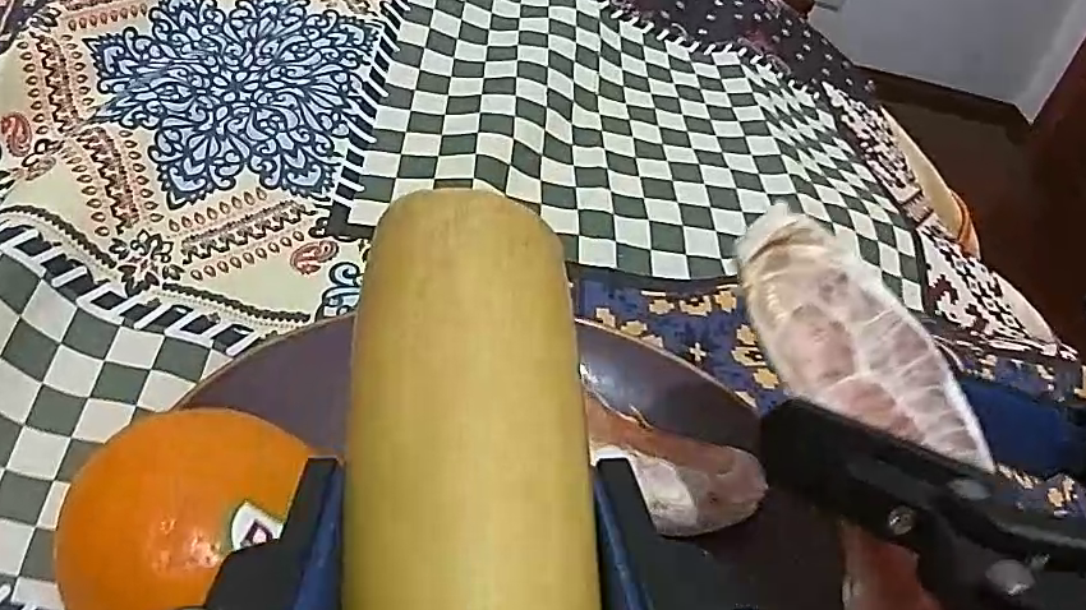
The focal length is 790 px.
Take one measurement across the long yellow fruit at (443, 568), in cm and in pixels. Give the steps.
Actual size ≈ 3.3 cm
Edges: (343, 576), (596, 556)
Size in the image = √((596 - 343)² + (576 - 556)²) = 254 px
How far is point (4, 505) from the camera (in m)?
0.17
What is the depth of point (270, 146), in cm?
28.8
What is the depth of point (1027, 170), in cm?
176.3
